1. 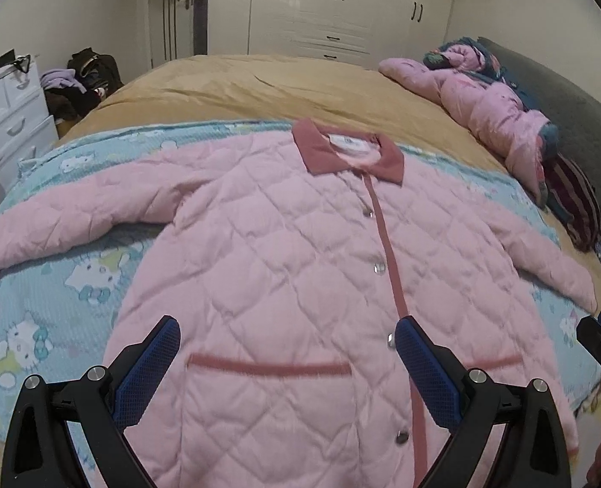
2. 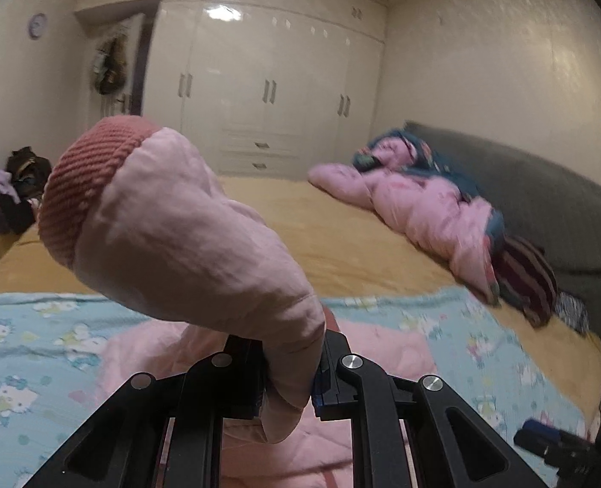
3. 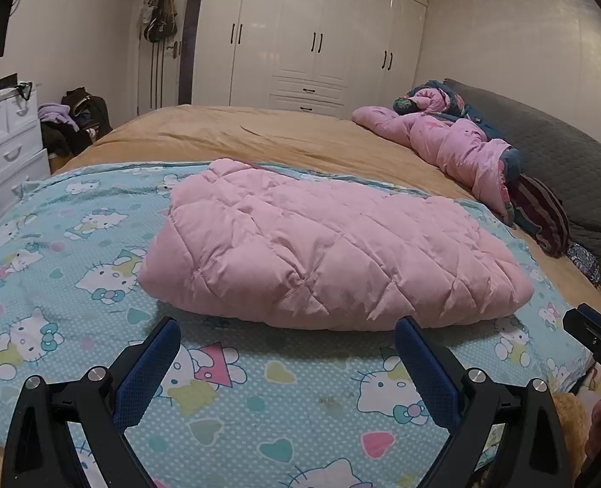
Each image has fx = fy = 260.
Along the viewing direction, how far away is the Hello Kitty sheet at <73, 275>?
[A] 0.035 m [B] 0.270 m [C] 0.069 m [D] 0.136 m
B
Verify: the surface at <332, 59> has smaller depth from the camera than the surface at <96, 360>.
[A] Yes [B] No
B
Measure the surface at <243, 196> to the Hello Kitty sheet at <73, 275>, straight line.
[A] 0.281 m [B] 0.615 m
A
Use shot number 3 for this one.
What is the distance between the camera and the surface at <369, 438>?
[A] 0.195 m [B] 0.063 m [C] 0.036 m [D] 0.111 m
A
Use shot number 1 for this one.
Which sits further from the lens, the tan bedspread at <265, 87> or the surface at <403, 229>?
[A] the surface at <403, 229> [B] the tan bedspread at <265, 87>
B
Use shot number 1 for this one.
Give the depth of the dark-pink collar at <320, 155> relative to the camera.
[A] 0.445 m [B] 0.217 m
A
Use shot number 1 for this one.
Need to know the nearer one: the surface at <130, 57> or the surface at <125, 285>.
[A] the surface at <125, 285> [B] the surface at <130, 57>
A
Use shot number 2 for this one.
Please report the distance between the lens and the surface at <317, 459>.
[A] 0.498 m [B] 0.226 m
B
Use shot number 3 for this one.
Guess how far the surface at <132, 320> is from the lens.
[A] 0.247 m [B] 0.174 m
A
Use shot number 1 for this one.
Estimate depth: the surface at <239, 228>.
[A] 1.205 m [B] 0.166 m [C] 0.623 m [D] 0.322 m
D
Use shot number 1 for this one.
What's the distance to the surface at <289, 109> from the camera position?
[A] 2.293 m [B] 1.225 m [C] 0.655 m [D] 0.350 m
C
